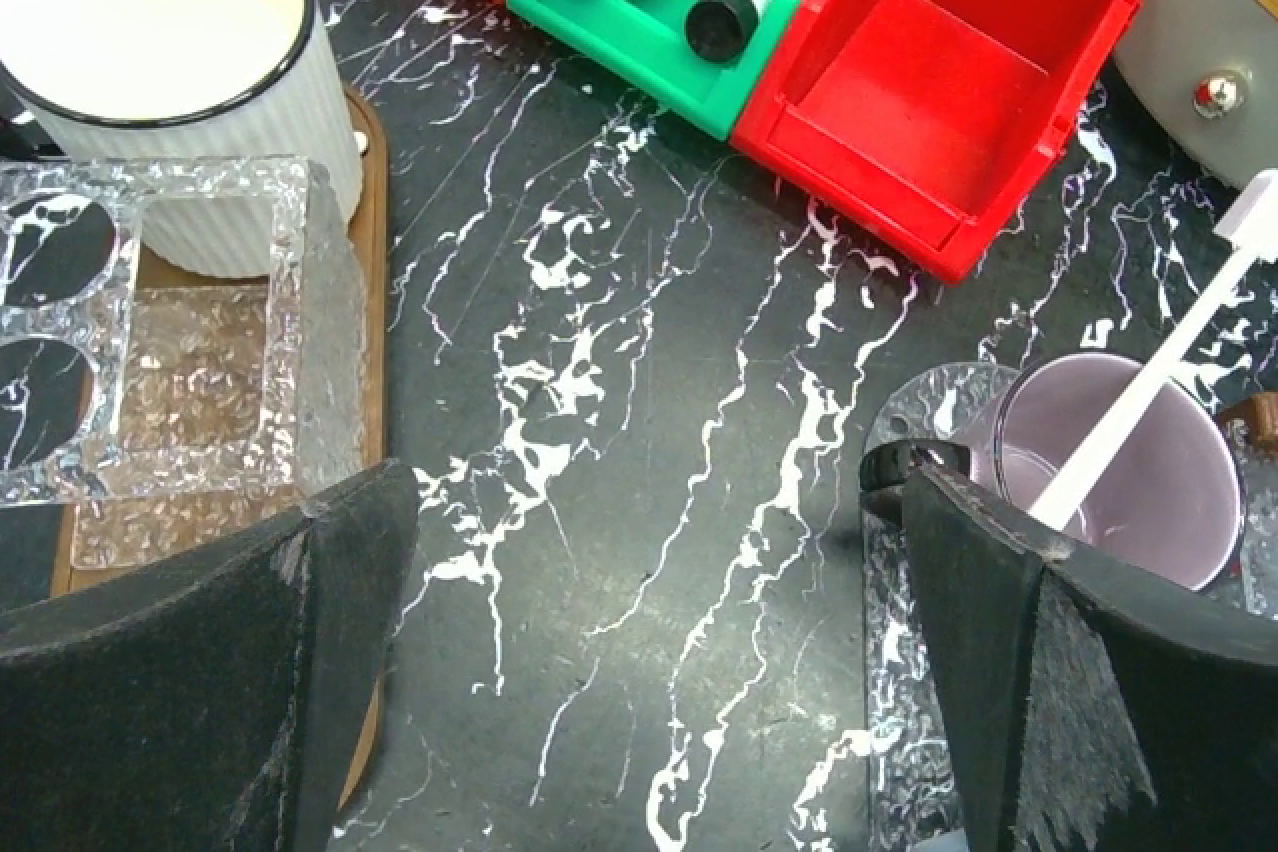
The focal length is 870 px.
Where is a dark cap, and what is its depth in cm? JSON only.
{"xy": [727, 13], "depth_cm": 35.6}
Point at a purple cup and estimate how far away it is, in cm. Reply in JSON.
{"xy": [1157, 517], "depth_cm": 30.4}
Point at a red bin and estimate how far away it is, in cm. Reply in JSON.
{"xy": [963, 21], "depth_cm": 46.6}
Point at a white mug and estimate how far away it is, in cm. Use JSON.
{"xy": [143, 27], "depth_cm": 24.8}
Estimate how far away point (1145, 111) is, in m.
0.471
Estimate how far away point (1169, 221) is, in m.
0.444
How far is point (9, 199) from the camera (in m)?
0.238
